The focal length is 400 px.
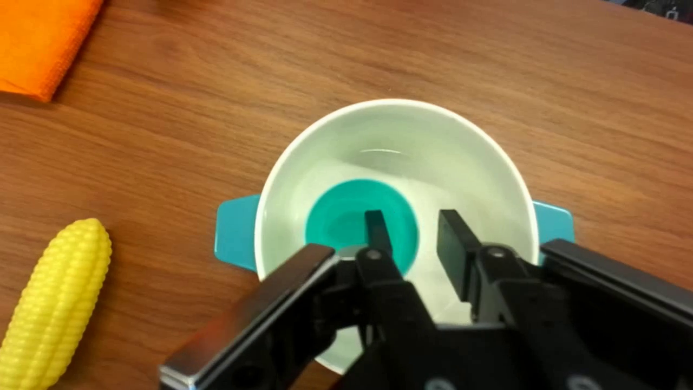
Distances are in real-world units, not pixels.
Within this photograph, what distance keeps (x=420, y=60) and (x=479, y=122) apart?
0.056 meters

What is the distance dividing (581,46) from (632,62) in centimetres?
3.6

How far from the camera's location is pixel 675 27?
27.1cm

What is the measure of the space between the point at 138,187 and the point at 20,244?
0.075 meters

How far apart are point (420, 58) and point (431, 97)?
2.8 cm

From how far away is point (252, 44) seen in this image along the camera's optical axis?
0.261m

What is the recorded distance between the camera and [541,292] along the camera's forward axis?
10.0 centimetres

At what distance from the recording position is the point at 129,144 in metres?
0.249

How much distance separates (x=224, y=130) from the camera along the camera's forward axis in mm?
252

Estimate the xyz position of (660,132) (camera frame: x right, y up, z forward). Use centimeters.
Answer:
(20.5, 4.2, 26.1)

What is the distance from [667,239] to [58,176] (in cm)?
38.2

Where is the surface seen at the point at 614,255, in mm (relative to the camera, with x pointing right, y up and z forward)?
(167, -37, 249)

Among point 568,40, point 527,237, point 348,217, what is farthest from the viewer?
point 568,40

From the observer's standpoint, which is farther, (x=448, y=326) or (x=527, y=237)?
(x=527, y=237)

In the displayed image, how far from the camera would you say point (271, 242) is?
0.179 meters

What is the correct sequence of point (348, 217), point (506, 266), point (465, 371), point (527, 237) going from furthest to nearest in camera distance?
point (348, 217) → point (527, 237) → point (506, 266) → point (465, 371)

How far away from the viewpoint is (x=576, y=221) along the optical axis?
0.251 metres

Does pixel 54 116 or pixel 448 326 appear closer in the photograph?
pixel 448 326

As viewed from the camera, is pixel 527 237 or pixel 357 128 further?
pixel 357 128

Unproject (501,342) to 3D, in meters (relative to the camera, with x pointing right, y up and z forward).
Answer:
(0.035, -0.033, 0.089)

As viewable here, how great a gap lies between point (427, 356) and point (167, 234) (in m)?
0.206

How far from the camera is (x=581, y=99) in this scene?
0.860 ft

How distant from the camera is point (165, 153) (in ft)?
0.815
